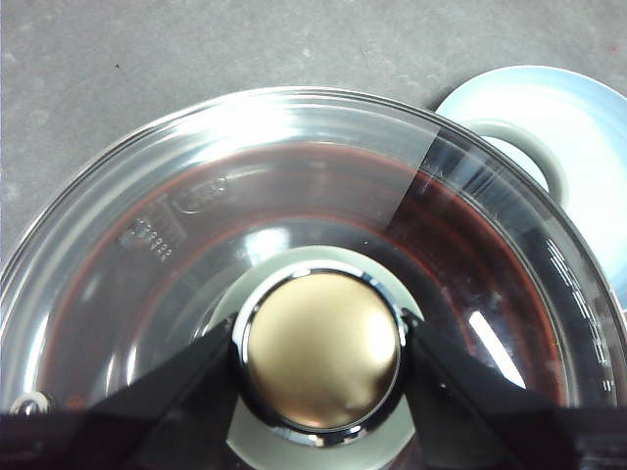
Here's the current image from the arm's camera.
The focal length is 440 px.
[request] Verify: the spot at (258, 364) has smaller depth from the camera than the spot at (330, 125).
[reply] Yes.
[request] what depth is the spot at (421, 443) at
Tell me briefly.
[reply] 4.2 inches or so.
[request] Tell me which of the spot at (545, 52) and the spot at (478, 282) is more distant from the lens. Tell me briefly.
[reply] I'd go with the spot at (545, 52).
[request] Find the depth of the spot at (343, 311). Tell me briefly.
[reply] The camera is 4.2 inches from the spot at (343, 311).
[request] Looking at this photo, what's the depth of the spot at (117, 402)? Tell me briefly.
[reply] The camera is 3.2 inches from the spot at (117, 402).
